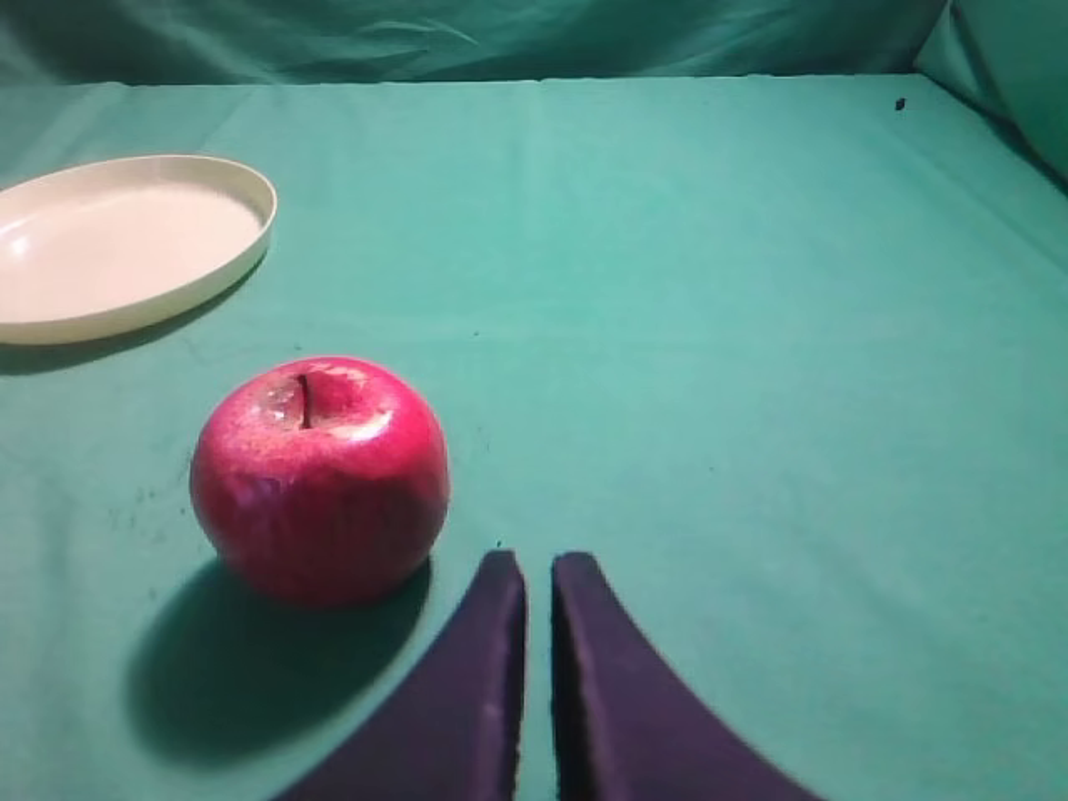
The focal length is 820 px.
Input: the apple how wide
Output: Around 3 inches.
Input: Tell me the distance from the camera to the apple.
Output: Around 9 inches.
